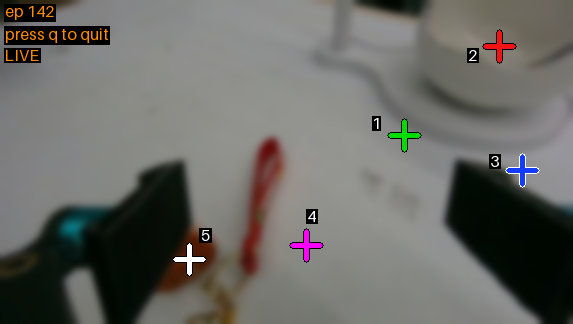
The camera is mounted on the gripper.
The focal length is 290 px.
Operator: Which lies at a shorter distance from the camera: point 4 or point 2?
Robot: point 4
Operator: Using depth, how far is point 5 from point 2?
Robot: 0.322 metres
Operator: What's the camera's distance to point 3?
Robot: 0.223 metres
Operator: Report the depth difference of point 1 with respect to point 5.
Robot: 0.097 metres
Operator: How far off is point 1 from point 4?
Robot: 0.138 metres
